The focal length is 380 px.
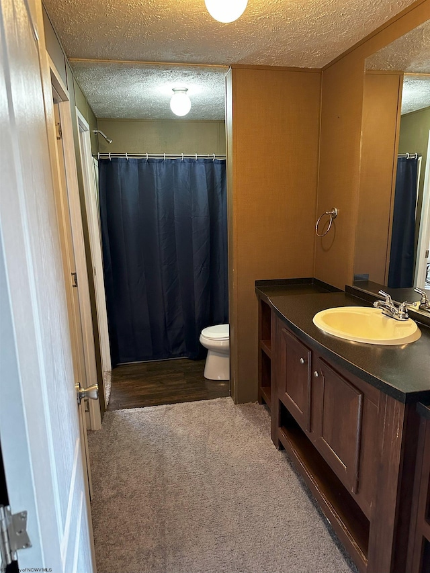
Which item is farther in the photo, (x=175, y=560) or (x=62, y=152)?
(x=62, y=152)

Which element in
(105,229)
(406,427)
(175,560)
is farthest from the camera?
(105,229)

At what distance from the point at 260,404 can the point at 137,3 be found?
251cm

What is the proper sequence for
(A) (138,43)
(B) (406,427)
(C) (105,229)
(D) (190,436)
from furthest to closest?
(C) (105,229) → (D) (190,436) → (A) (138,43) → (B) (406,427)

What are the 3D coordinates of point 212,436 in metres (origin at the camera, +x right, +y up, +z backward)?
(-0.02, -0.97, -2.44)

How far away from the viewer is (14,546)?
517mm

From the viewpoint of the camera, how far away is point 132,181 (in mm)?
3430

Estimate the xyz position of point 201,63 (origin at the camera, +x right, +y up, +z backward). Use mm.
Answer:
(-80, 1358, -2295)

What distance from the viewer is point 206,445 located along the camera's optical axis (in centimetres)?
235

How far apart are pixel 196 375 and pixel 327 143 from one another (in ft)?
7.13

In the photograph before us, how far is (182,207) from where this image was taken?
3545mm

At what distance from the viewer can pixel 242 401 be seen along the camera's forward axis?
9.31 feet

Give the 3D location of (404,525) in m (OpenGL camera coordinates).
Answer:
(0.62, -0.79, -1.24)

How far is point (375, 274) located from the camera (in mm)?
2156

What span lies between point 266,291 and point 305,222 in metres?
0.58

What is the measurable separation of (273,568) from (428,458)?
34.0 inches

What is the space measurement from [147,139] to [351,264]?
232 centimetres

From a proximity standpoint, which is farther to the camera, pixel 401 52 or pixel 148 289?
pixel 148 289

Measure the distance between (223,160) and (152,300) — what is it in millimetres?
1486

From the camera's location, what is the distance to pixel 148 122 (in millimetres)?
3545

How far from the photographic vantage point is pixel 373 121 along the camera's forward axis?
207cm

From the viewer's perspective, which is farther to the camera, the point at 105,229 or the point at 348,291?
the point at 105,229

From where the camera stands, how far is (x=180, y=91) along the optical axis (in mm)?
2709
